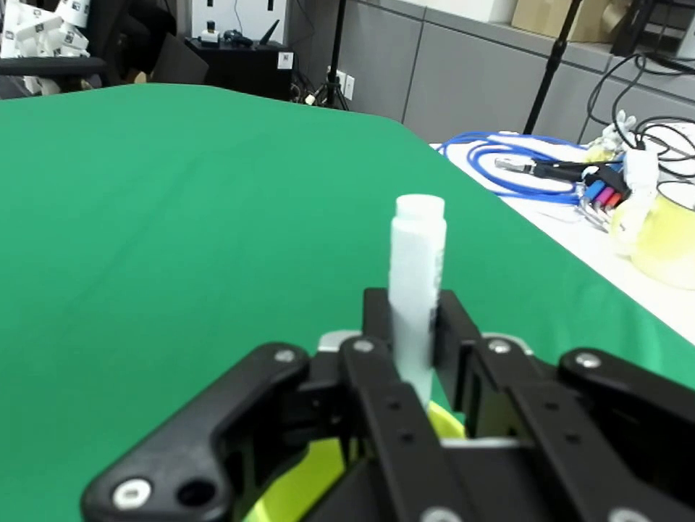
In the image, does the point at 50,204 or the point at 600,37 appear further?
the point at 600,37

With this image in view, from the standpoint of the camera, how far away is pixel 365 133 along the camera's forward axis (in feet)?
2.654

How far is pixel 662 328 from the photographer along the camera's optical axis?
1.532ft

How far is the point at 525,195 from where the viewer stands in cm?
74.5

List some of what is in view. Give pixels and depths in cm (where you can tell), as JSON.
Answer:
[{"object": "marker", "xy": [416, 268], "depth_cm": 15.0}, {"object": "mug", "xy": [308, 481]}]

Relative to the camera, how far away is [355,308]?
0.420 meters

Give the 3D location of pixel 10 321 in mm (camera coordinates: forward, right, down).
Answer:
(342, -226, 41)

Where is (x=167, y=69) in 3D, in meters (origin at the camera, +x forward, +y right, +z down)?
(2.567, -0.886, -0.939)

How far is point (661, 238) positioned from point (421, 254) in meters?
0.531

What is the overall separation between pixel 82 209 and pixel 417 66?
217.9 cm

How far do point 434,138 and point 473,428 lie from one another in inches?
93.48

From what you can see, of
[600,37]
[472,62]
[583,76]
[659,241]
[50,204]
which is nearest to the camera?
[50,204]

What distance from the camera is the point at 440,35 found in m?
2.269

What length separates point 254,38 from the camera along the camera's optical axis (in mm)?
2736

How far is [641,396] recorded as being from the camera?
0.366ft

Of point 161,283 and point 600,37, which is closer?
point 161,283

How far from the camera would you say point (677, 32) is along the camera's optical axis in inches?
68.90

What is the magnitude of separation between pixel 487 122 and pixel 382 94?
2.340 ft
